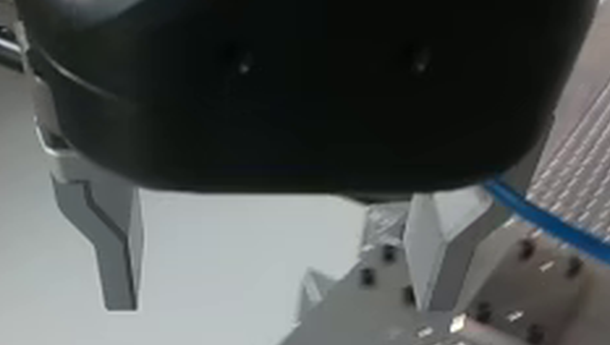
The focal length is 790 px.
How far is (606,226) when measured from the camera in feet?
1.909

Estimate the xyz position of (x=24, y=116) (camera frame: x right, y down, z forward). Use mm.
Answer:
(-740, -152, 2070)

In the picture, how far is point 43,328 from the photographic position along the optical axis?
1414mm

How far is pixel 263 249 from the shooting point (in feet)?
5.502

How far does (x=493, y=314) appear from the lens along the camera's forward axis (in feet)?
1.576

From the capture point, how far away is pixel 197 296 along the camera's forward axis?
60.37 inches

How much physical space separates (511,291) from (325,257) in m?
1.178

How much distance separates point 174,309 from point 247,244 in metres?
0.252

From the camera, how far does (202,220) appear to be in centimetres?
173.9

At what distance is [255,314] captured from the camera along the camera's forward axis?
150.9 centimetres

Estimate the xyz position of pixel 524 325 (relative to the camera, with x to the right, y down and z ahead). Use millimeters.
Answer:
(128, 90, 475)

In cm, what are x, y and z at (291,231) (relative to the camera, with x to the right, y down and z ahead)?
(-2.8, 12.8, 173.3)

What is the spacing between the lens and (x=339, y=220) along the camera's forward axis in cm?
177.1

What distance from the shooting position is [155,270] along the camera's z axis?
158.6 centimetres

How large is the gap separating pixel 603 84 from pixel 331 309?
1.414 feet
